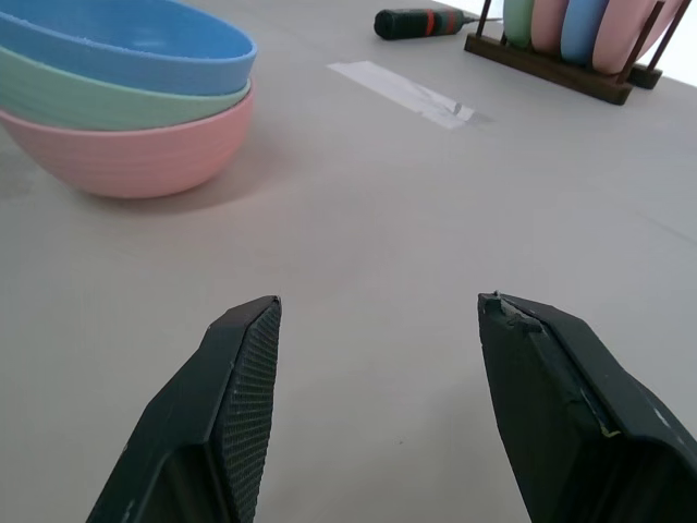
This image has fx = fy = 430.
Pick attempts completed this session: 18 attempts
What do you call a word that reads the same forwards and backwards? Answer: A palindrome
What depth would a depth sensor at the camera report for the pink bowl at [130, 151] (inches)? Answer: 7.8 in
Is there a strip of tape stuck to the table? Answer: Yes, there is a pale strip of tape on the tabletop.
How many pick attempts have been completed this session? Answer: 18 attempts
Which is further into the scene, the spot at pixel [46, 39] or the spot at pixel [594, 17]? Answer: the spot at pixel [594, 17]
Is it the spot at pixel [126, 183] or the spot at pixel [626, 85] that's closer to the camera? Answer: the spot at pixel [126, 183]
What's the camera's distance to the green bowl at [110, 98] (inches)? Answer: 7.2 in
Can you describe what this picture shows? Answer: An open black gripper is over a pale tabletop with a stack of pastel bowls on the left and, at the back, a dark-handled tool and a wooden rack of colourful plates.
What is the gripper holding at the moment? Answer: Nothing, it's empty
